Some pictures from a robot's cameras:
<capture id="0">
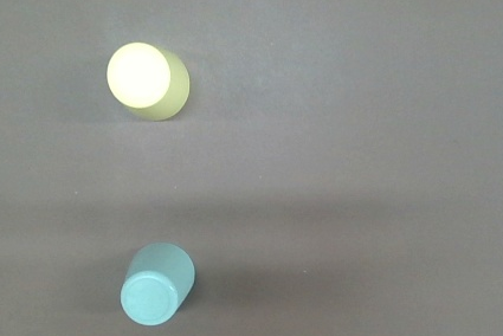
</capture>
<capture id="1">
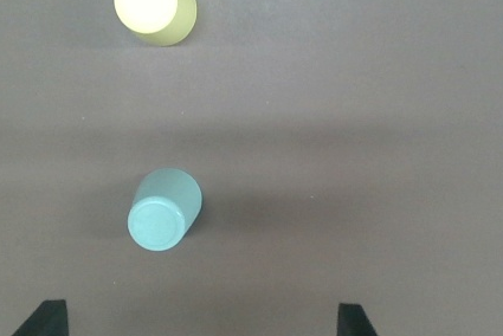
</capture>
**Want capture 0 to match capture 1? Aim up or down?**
Down.

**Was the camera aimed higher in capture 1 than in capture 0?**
No.

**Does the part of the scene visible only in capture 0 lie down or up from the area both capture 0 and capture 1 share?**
Up.

